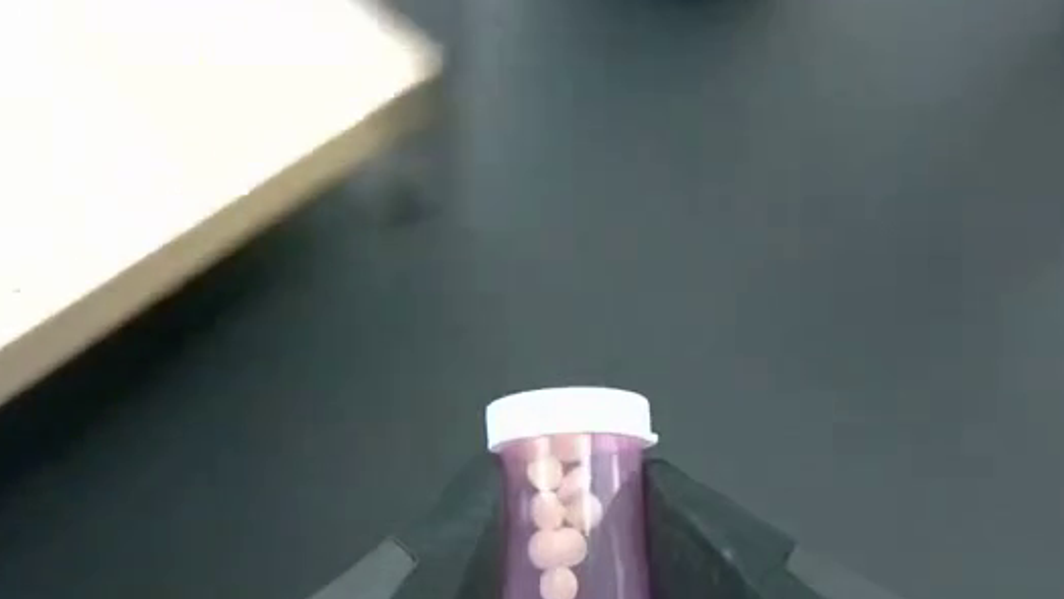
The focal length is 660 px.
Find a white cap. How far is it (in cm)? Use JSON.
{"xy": [541, 413], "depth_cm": 10.5}
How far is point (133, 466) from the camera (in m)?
0.153
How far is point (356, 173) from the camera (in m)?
0.197
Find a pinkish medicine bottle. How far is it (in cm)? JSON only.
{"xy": [573, 435], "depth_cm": 10.4}
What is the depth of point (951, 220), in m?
0.214
